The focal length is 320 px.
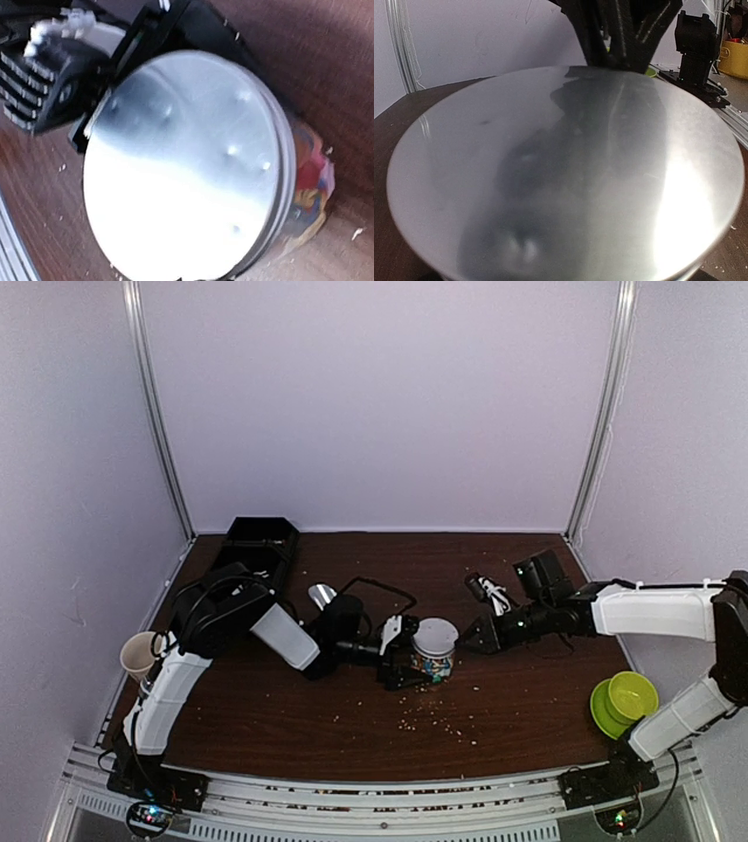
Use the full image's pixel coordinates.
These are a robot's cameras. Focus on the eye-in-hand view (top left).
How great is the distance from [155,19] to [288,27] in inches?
3.56

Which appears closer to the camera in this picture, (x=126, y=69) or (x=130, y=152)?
(x=130, y=152)

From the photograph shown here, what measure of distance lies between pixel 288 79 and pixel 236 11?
0.07 m

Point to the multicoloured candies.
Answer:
[313, 186]

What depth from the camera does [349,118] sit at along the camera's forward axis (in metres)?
0.17

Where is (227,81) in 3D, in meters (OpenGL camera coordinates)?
(0.013, 0.019, -0.100)

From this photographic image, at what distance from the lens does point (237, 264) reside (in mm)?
90

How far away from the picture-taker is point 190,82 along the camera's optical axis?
4.23 inches

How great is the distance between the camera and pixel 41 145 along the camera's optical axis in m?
0.35

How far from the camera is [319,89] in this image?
179mm

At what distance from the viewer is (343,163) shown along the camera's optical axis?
0.16m

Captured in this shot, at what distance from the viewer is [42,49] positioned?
0.10 m

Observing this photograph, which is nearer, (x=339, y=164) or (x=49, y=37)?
(x=49, y=37)

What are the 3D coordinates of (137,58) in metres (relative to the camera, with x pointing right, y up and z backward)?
(-0.026, 0.043, -0.164)

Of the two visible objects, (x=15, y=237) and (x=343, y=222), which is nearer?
(x=343, y=222)

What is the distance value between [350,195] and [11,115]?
16.6 cm

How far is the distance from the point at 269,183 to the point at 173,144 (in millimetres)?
35

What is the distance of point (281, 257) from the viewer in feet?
0.57
